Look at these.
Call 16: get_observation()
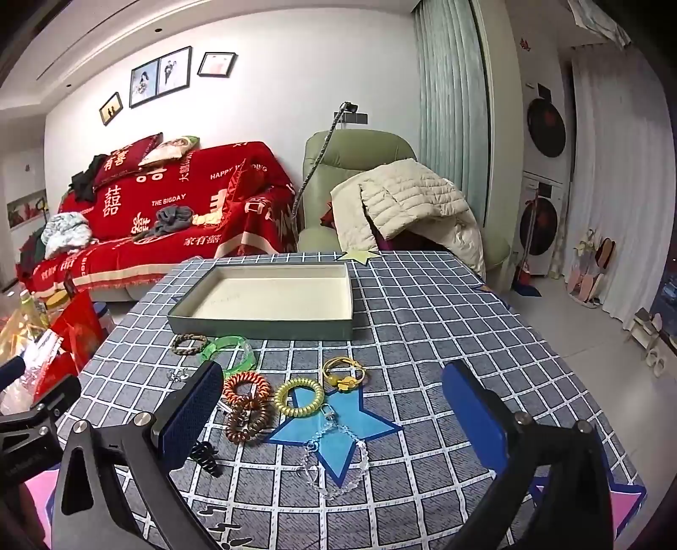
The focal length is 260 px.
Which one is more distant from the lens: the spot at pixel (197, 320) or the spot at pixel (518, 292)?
Farther: the spot at pixel (518, 292)
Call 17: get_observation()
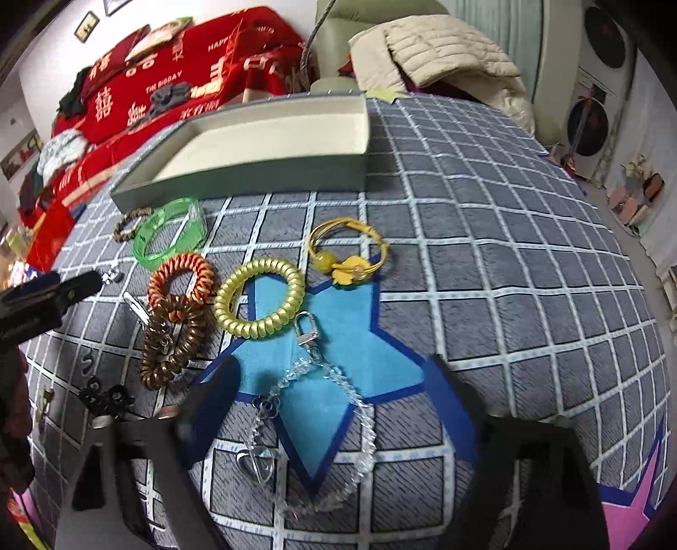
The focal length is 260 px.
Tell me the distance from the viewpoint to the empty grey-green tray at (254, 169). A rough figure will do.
About 0.19 m from the camera.
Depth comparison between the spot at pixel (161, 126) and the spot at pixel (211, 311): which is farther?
The farther one is the spot at pixel (161, 126).
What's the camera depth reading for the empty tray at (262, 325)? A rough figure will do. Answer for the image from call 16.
Looks like 0.35 m.
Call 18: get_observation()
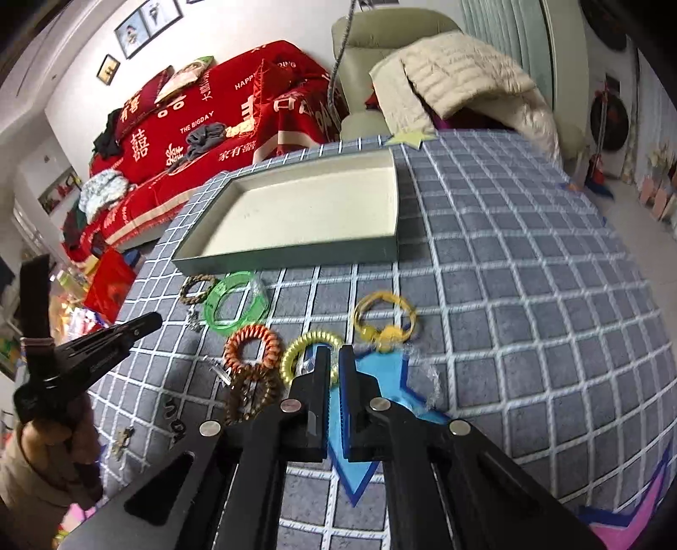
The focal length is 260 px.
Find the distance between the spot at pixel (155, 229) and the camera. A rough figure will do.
1.37 m or so.
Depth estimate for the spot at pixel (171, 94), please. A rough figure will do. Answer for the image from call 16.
Its depth is about 1.43 m.
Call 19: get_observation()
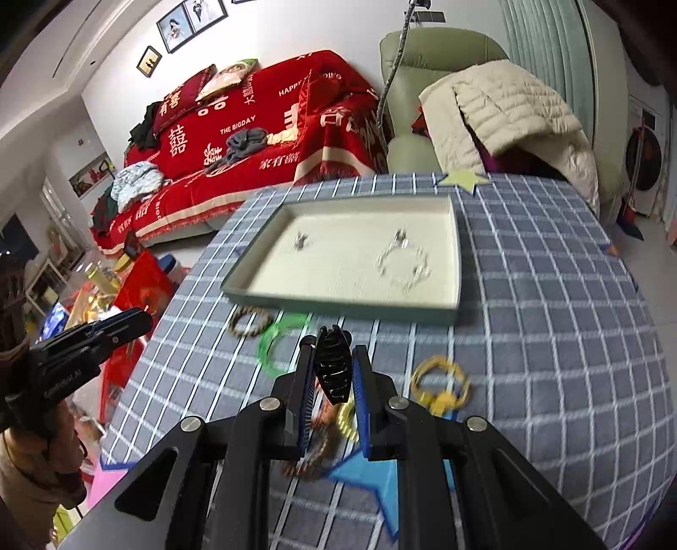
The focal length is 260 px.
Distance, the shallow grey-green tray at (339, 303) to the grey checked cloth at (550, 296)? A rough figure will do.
They're about 0.25 m apart.
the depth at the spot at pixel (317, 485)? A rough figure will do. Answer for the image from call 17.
0.09 m, roughly.
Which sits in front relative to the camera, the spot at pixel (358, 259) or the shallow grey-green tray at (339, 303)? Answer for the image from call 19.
The shallow grey-green tray at (339, 303).
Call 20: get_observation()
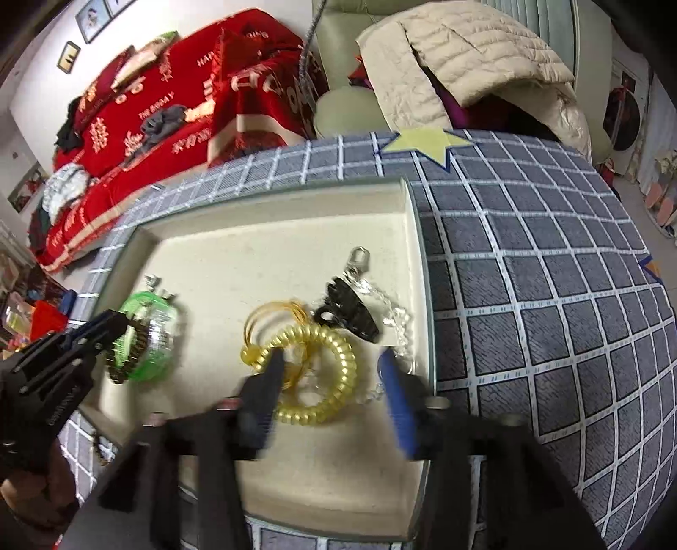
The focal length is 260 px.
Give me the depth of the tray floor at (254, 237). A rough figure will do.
Depth: 0.21 m.
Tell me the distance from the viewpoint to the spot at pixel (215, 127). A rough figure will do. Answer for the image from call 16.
About 1.63 m from the camera.
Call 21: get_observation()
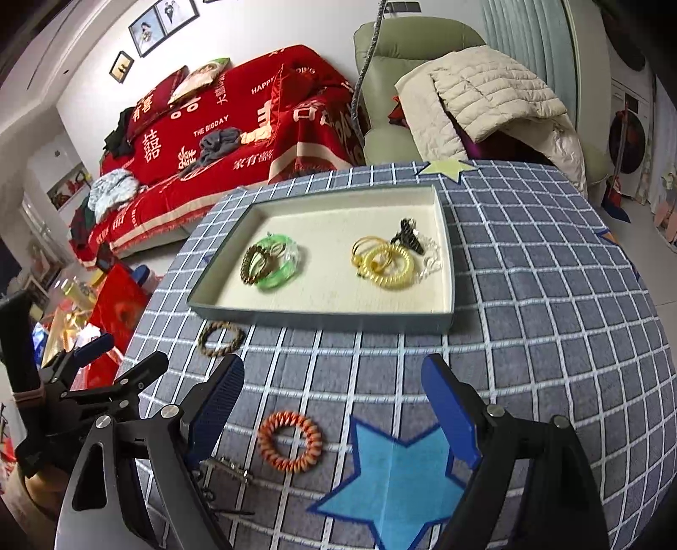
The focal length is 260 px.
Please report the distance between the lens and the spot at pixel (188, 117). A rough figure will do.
1.33 m from the camera.
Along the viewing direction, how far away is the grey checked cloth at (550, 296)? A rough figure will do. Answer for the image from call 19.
The depth is 0.22 m.
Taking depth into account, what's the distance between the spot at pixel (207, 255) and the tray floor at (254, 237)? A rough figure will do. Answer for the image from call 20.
Around 0.05 m, point to point.
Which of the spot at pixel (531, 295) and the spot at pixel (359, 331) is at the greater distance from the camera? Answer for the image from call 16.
The spot at pixel (531, 295), I'd say.
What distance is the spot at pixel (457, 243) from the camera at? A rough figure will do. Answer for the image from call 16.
About 0.86 m from the camera.
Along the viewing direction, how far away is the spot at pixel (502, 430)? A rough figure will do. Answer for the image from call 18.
0.13 m, roughly.
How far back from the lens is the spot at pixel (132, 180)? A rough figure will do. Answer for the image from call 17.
Estimated at 0.24 m.
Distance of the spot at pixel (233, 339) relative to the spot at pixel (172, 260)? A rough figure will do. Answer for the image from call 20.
Close to 0.13 m.
